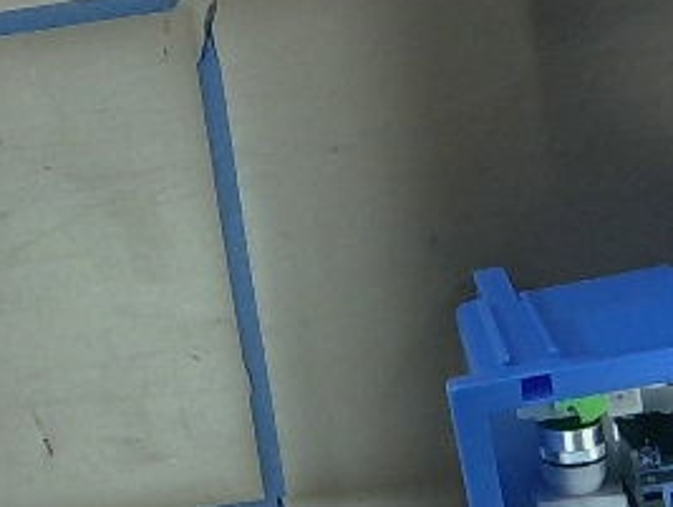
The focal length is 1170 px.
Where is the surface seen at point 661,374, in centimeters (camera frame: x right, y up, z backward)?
(10.6, -4.0, -38.4)

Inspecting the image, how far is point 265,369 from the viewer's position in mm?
519

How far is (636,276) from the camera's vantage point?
0.49 m

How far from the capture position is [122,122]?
1.618 feet

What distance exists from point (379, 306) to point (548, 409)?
0.281ft

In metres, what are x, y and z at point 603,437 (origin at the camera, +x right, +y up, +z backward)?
(0.108, -0.075, -0.476)

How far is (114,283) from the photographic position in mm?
511

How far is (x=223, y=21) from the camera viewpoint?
0.48 metres

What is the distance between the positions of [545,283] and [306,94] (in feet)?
0.43

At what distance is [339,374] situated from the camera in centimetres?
51.9

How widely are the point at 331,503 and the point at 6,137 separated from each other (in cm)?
21.8

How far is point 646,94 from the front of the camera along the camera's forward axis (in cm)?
48.4

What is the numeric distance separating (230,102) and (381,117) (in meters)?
0.06

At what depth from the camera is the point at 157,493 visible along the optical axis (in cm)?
53.6

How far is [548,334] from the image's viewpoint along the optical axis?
0.42m

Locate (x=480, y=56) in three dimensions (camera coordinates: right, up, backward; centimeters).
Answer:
(6.0, 8.2, -48.2)

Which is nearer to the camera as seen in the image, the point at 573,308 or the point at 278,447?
the point at 573,308

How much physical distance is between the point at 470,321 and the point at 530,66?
0.356 feet

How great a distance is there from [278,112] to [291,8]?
0.142 ft
